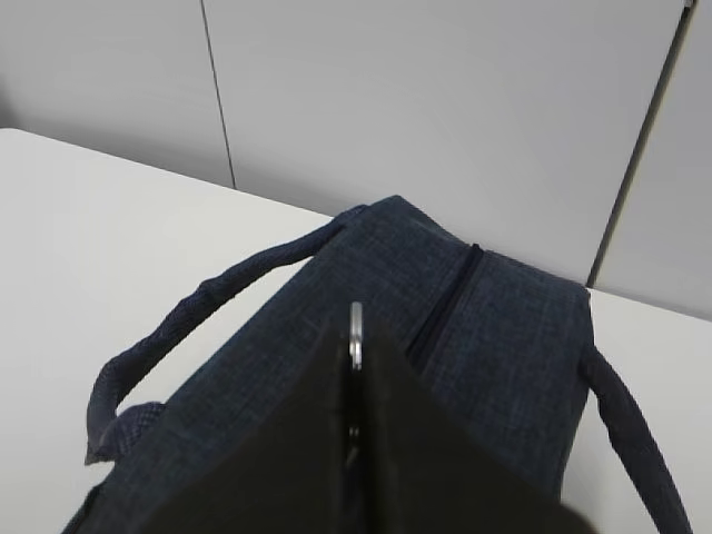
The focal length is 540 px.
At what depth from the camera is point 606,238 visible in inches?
19.65

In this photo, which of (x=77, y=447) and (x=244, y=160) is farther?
(x=244, y=160)

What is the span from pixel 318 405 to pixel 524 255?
1.630 ft

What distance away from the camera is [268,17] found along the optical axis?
0.52m

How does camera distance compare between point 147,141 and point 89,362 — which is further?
point 147,141

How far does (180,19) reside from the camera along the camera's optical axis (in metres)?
0.57

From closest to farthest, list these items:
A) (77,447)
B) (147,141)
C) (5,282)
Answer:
1. (77,447)
2. (5,282)
3. (147,141)

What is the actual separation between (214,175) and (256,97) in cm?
15.2

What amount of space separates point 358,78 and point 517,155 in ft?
0.54

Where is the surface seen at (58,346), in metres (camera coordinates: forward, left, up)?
(0.463, 0.252, -0.084)

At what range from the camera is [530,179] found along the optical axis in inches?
19.51

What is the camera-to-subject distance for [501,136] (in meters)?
0.48

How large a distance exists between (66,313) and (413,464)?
0.50 metres

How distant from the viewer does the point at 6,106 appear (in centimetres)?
80.3

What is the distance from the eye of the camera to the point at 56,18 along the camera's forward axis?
645 millimetres

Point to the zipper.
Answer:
(445,302)

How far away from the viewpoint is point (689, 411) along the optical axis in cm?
39.2

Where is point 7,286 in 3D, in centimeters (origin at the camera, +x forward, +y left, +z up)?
(52.3, 33.4, -3.8)
